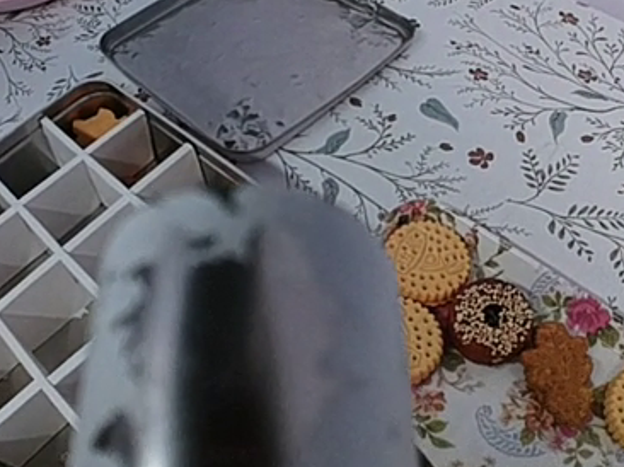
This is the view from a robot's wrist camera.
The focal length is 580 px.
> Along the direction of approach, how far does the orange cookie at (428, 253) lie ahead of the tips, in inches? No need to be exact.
Looks like 7 inches.
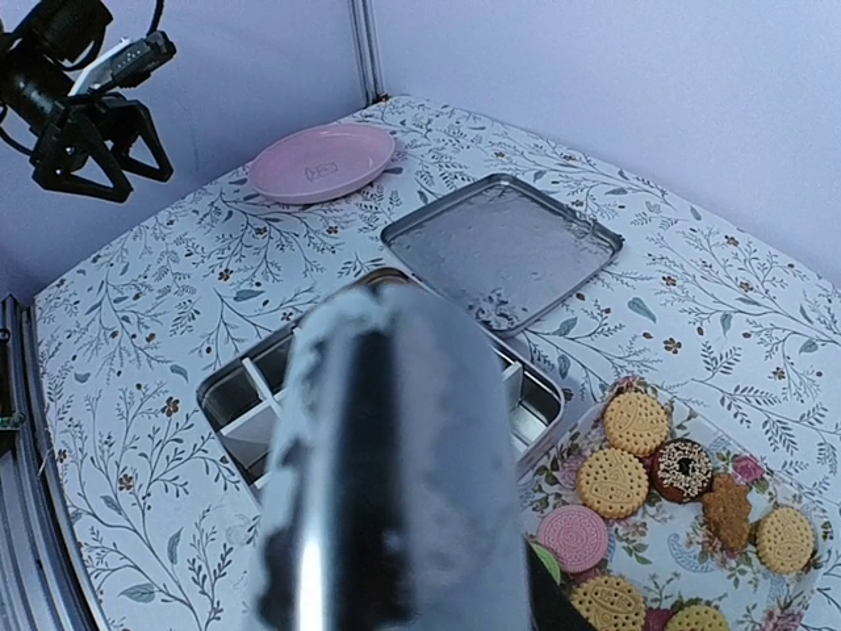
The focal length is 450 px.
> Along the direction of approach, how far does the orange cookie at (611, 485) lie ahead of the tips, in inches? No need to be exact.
Looks like 5 inches.
